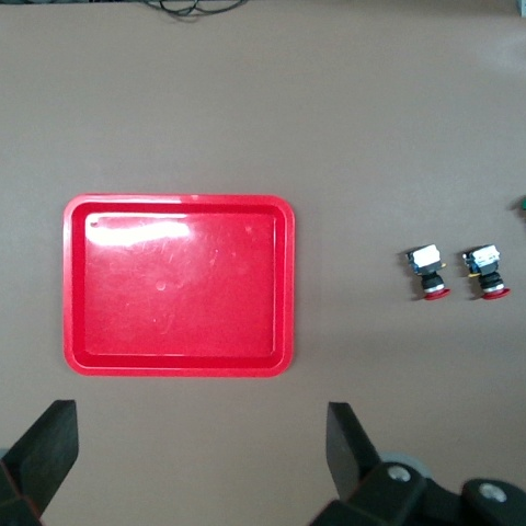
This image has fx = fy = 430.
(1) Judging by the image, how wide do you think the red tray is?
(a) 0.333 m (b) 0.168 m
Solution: (a)
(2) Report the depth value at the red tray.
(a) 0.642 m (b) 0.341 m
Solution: (a)
